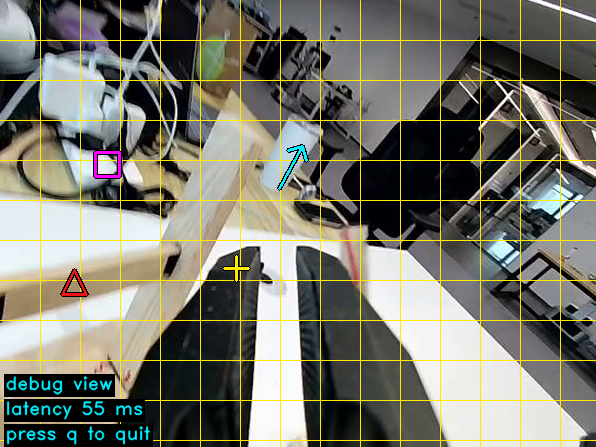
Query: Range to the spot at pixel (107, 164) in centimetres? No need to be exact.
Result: 51
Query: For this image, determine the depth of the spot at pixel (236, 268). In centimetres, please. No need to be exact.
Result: 8
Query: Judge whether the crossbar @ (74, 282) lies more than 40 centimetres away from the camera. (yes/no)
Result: no
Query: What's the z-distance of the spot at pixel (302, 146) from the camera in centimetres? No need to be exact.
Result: 80
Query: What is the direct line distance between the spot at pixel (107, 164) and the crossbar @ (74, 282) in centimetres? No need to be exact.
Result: 39
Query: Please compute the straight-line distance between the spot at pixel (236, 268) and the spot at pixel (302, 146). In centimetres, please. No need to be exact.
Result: 75
